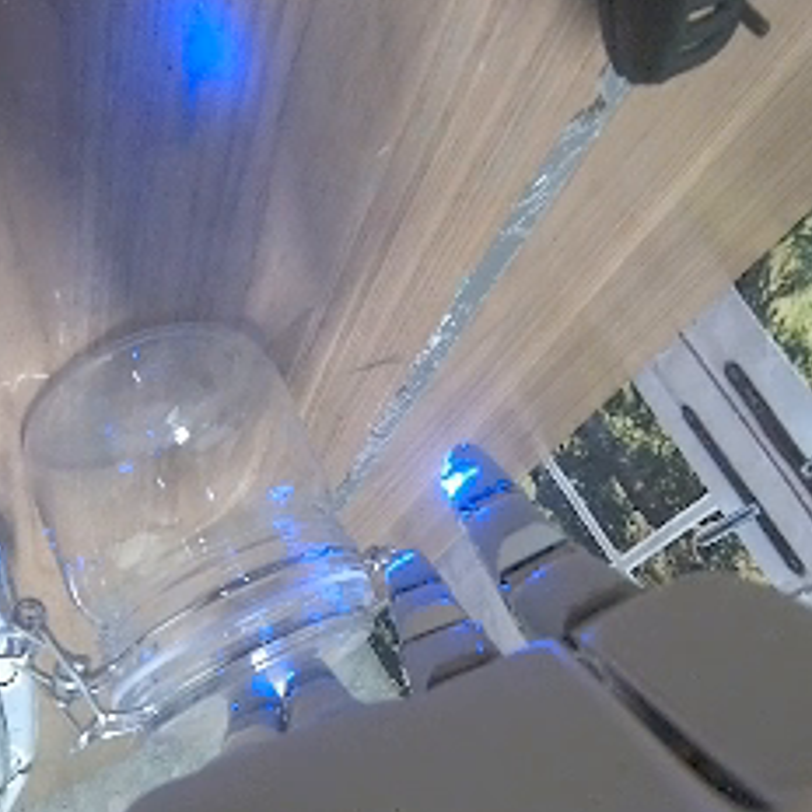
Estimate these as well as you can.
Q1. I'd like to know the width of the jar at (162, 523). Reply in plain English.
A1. To grasp the jar at (162, 523), the gripper must open about 7 centimeters.

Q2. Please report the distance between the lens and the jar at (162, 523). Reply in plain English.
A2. In this image, the depth of the jar at (162, 523) is roughly 18 centimeters.

